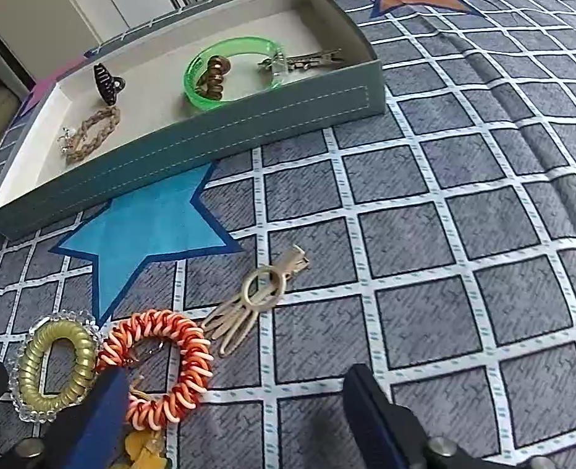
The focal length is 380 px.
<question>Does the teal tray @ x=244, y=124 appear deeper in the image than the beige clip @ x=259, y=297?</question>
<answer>Yes.</answer>
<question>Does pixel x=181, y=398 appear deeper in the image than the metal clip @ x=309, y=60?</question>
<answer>No.</answer>
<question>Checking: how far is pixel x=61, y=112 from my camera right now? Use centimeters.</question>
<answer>About 34.3 centimeters.</answer>
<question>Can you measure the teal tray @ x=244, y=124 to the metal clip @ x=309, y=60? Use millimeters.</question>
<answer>About 88 millimeters.</answer>
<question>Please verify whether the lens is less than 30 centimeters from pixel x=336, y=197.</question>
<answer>Yes.</answer>
